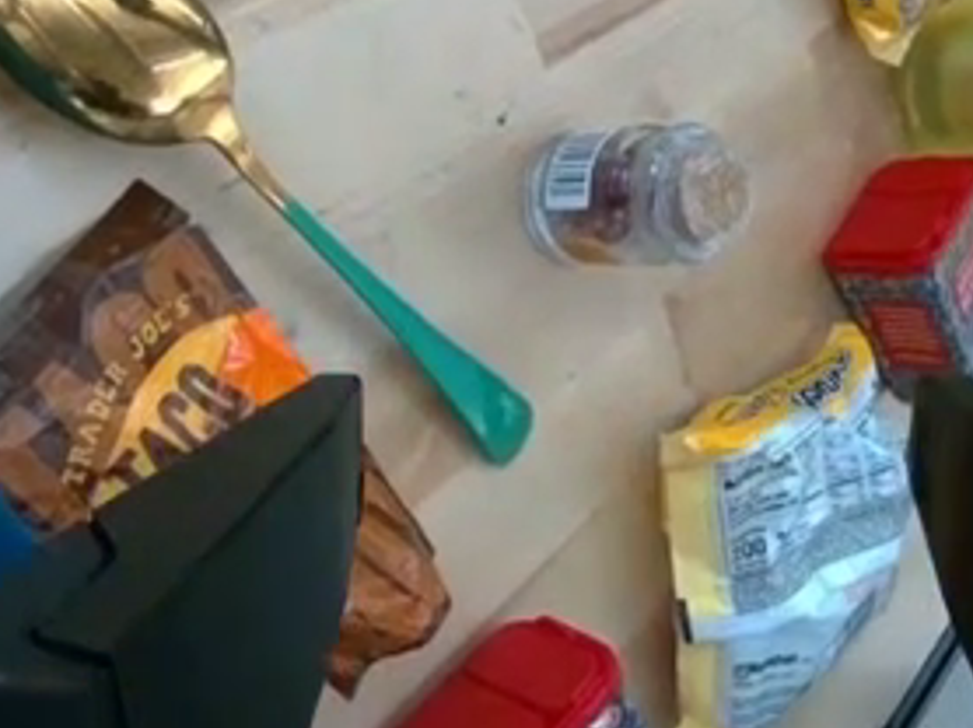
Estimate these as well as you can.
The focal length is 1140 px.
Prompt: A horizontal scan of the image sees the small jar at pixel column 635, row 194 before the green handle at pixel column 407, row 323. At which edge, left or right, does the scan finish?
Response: left

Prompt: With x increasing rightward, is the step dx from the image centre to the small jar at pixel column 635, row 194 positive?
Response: yes

